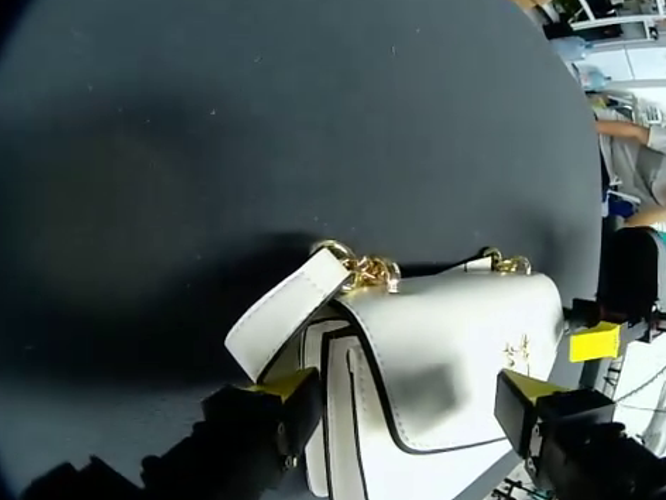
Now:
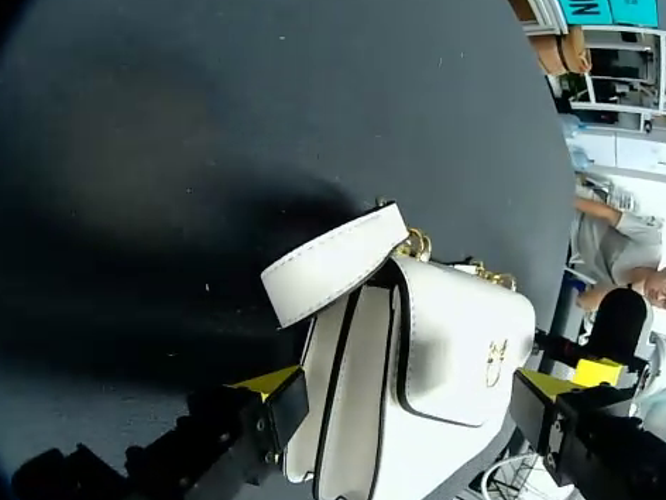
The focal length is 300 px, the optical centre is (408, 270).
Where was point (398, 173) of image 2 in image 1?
[385, 188]
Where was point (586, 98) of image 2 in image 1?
[584, 16]
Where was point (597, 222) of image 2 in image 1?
[627, 142]
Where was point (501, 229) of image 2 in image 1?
[519, 193]
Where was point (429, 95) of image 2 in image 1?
[396, 93]
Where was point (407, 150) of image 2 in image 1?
[387, 161]
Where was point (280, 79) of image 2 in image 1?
[231, 157]
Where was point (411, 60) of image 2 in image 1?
[363, 65]
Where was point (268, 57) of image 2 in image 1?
[211, 141]
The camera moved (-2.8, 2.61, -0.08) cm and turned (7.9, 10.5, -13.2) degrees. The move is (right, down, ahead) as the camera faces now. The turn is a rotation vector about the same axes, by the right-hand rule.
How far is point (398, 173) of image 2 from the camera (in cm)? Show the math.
In image 1: (385, 188)
Lens distortion: small
With the camera's turn undone = (385, 188) rotated by (-7.9, -10.5, 13.2) degrees = (345, 220)
Shift in x = 345 - 398 = -53 px
Pixels from centre = 345 - 408 = -63 px
Depth = (focal length × move right - pixels from centre × move ahead) / shift = (300 × (-2.8) - (-63) × (-0.08)) / (-53) = (-840 - 5.04) / (-53) = -845.04 / (-53) = 15.9 cm
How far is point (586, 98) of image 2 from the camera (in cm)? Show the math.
In image 1: (584, 16)
Lens distortion: too large to triangulate
Estimated depth ≈ 280.2 cm
